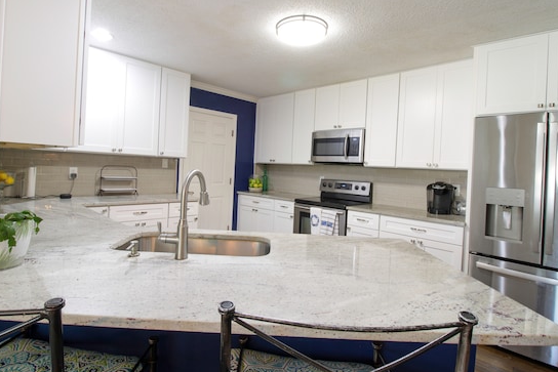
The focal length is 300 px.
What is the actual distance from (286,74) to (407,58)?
4.34 ft

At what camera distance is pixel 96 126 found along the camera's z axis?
293 cm

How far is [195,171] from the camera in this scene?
1.29 meters

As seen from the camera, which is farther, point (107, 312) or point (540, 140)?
point (540, 140)

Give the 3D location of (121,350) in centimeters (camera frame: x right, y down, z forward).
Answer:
(-55, 58, 105)

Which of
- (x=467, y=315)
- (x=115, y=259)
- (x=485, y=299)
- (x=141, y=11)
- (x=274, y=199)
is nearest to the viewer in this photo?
(x=467, y=315)

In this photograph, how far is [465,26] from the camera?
2.28 m

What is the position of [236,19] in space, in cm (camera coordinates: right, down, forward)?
(-33, -129, 229)

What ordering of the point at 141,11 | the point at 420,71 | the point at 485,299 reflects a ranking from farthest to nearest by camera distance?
the point at 420,71 → the point at 141,11 → the point at 485,299

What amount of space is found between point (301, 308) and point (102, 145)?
117 inches

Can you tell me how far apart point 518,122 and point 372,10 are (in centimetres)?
141

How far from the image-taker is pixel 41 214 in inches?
77.1

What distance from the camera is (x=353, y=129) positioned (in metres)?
3.68

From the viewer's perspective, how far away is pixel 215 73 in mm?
3609

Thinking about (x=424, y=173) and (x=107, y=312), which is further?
(x=424, y=173)

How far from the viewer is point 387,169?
3827mm

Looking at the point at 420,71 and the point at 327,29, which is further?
the point at 420,71

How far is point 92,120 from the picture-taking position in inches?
114

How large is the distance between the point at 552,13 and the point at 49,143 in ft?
10.4

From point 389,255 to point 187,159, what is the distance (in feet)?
10.9

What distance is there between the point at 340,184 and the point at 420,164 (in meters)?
1.17

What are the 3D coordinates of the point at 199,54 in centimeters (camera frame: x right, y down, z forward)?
(-82, -135, 302)

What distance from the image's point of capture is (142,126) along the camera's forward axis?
3.26 m
